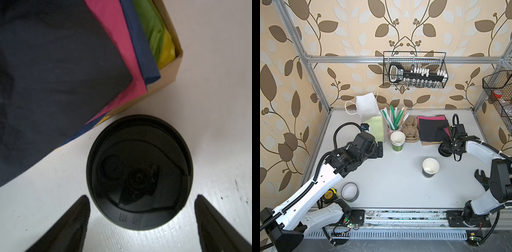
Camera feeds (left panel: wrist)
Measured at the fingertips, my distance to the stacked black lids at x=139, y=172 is 1.8 centimeters.
